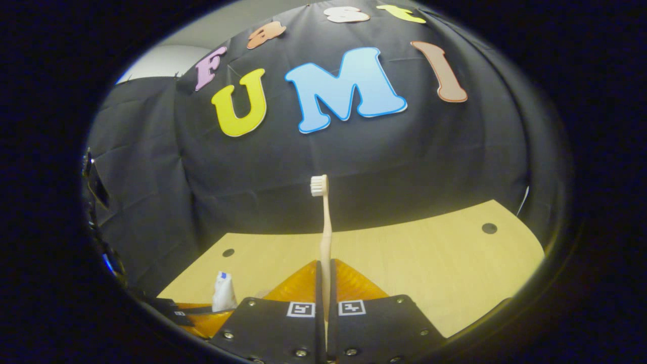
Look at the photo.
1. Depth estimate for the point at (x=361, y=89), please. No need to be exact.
40 cm.
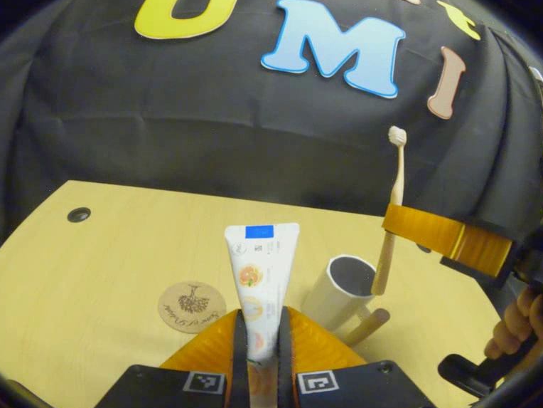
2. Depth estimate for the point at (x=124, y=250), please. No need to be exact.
36 cm.
